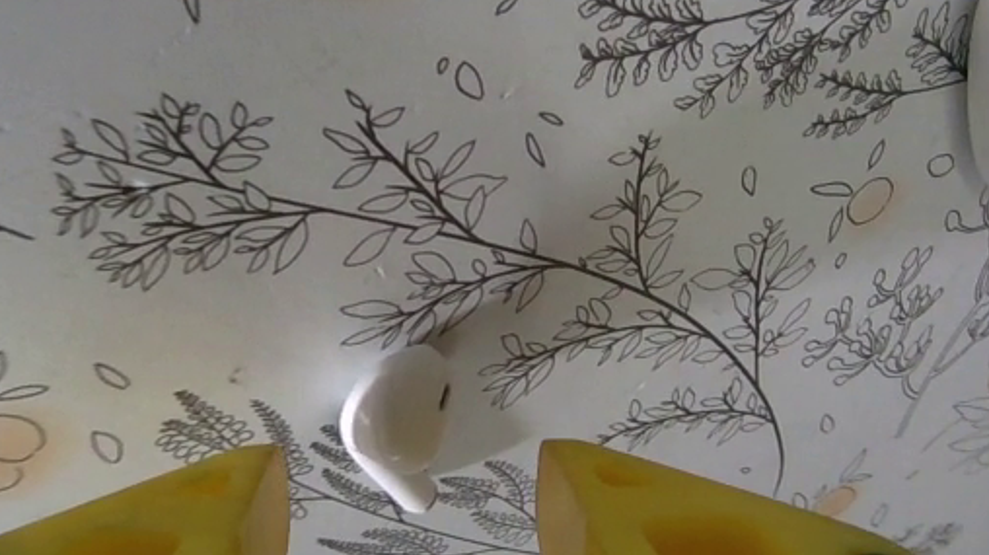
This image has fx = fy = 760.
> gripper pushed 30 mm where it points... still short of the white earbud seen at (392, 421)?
Nope.
